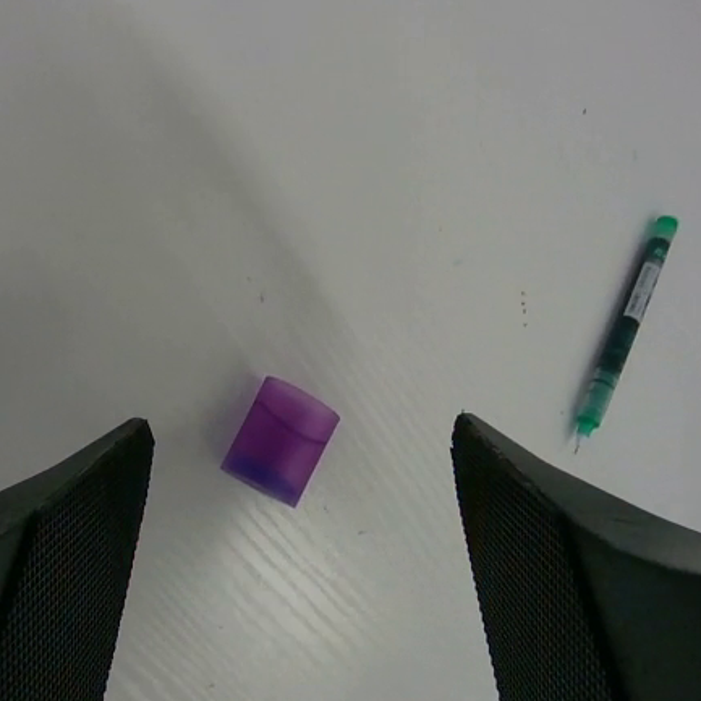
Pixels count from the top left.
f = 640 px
The breadth of the tiny purple pen cap seen at (x=285, y=433) is about 2.5cm.
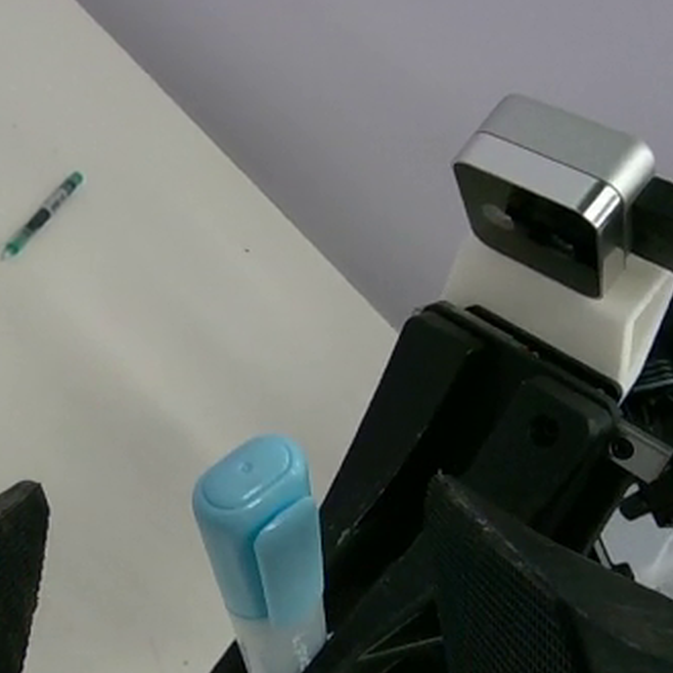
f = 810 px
The breadth of the light blue cap seen at (x=256, y=514) is about 2.3cm.
